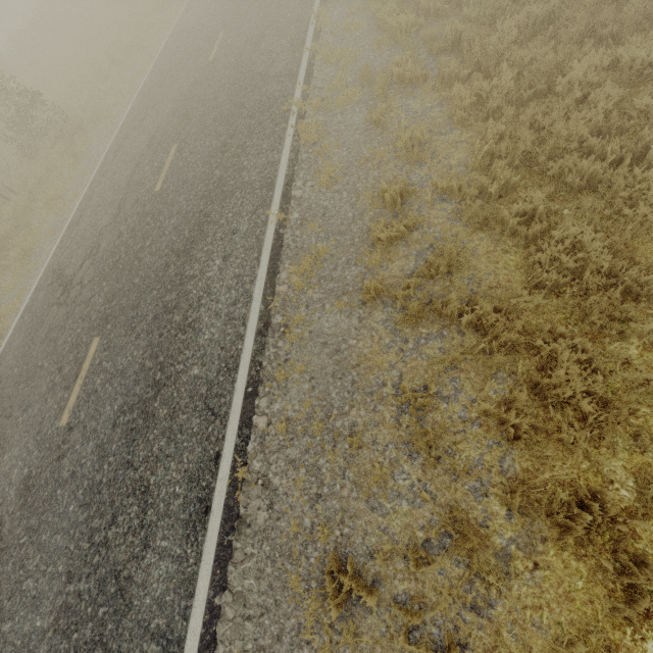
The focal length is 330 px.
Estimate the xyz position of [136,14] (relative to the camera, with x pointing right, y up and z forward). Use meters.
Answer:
(-9.09, 14.89, 15.59)

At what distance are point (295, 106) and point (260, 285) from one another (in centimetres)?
508

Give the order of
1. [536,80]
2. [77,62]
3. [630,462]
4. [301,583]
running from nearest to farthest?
[630,462], [301,583], [536,80], [77,62]

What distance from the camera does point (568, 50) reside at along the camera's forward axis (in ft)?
17.7

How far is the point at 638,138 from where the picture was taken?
15.4ft

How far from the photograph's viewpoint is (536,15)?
6281 mm

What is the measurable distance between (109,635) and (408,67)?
1077cm

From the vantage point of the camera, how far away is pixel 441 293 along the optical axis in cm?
480

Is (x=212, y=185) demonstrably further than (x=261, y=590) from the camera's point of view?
Yes

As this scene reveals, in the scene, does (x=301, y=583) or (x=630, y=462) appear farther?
(x=301, y=583)

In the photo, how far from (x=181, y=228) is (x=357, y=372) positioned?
17.7 ft

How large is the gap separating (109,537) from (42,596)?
124cm

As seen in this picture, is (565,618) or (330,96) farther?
(330,96)

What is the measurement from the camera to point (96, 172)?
10.5 m

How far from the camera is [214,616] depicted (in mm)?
3979

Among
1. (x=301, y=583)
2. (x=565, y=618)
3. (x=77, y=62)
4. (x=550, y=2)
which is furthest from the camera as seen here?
(x=77, y=62)

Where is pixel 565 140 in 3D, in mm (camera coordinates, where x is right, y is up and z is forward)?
(3592, 2796, 4902)

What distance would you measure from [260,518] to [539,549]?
3.23 m

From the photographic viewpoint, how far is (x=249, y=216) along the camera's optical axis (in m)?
6.79

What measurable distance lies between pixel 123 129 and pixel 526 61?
1200 centimetres

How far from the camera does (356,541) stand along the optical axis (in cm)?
386

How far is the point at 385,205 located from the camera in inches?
227

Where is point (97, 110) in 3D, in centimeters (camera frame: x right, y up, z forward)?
(-938, 883, 1337)
